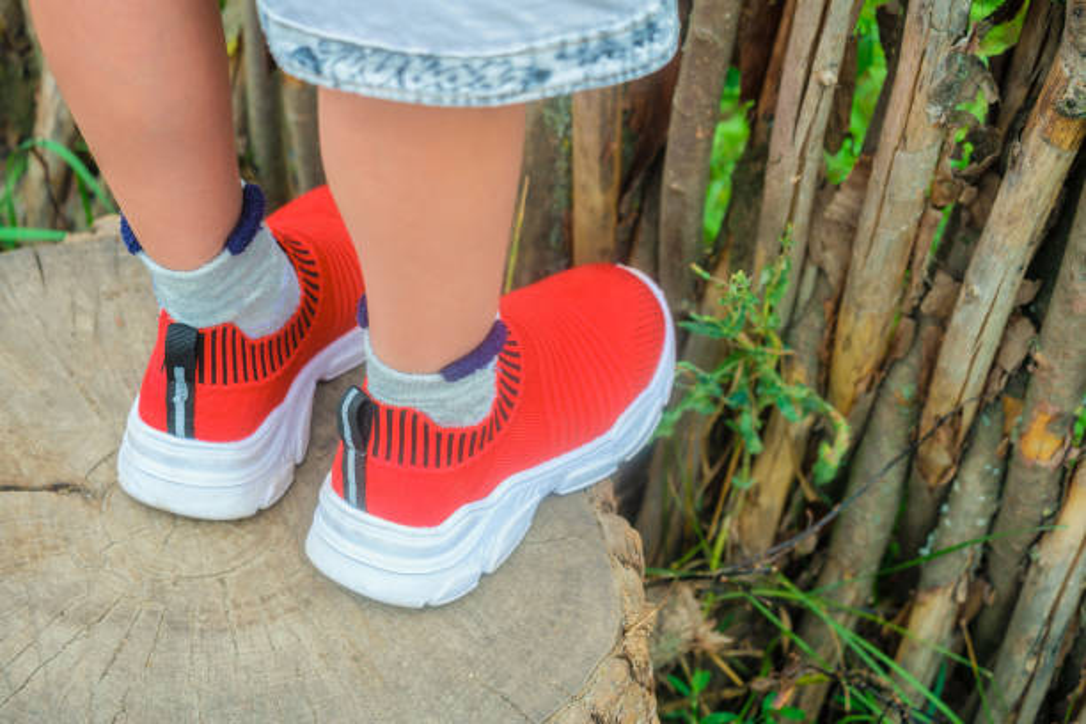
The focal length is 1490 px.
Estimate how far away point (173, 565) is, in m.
0.568
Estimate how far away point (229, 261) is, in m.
0.547
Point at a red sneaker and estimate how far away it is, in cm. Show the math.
Position in the image: (508, 460)
Opposite edges: (330, 577), (664, 304)
Size in pixels = √((664 - 330)² + (577 - 304)²) = 431 px
Actual size ≈ 16.8 cm
Distance from the camera = focal length × actual size / size in pixels = 1490 × 16.8 / 431 = 58.1 cm
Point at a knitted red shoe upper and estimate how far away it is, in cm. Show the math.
Position in the image: (535, 396)
Opposite edges: (368, 510), (655, 297)
Size in pixels = √((655 - 368)² + (510 - 297)²) = 357 px
Actual size ≈ 14.5 cm
Distance from the camera = focal length × actual size / size in pixels = 1490 × 14.5 / 357 = 60.5 cm
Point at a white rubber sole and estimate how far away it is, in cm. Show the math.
Position in the image: (480, 520)
Opposite edges: (341, 584), (668, 396)
Size in pixels = √((668 - 341)² + (584 - 396)²) = 377 px
Actual size ≈ 14.1 cm
Distance from the camera = focal length × actual size / size in pixels = 1490 × 14.1 / 377 = 55.7 cm
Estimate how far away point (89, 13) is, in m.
0.473
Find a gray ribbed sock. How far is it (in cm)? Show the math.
Position in the image: (233, 288)
Opposite edges: (155, 293), (297, 284)
Size in pixels = √((297 - 155)² + (293 - 284)²) = 142 px
Actual size ≈ 5.3 cm
Distance from the camera = focal length × actual size / size in pixels = 1490 × 5.3 / 142 = 55.6 cm
